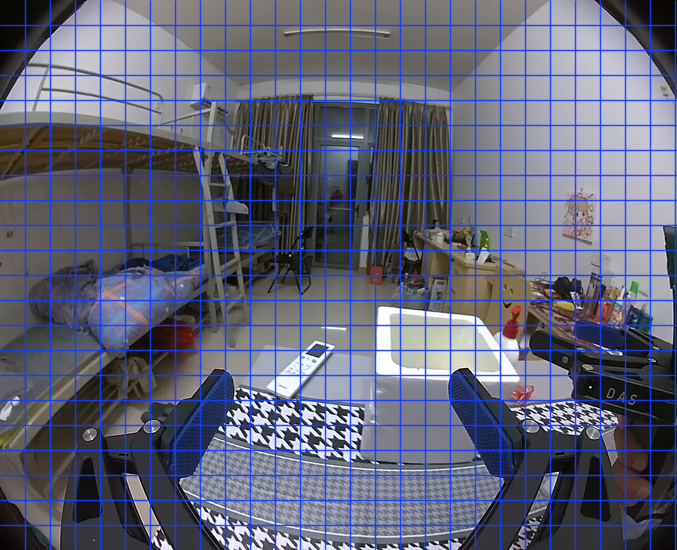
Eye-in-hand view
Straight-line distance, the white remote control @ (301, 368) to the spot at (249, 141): 13.2 ft.
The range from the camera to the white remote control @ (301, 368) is 1.6 ft.
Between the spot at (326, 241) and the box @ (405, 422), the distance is 12.7 ft.
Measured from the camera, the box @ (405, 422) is 0.9 ft away.
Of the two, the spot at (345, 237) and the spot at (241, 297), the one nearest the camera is the spot at (241, 297).
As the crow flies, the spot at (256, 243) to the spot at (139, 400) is 7.5 ft.
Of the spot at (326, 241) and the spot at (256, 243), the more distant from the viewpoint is the spot at (326, 241).
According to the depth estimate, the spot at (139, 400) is 3.7 ft from the camera.
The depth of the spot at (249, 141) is 11.0 ft.
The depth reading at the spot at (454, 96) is 9.4 ft.
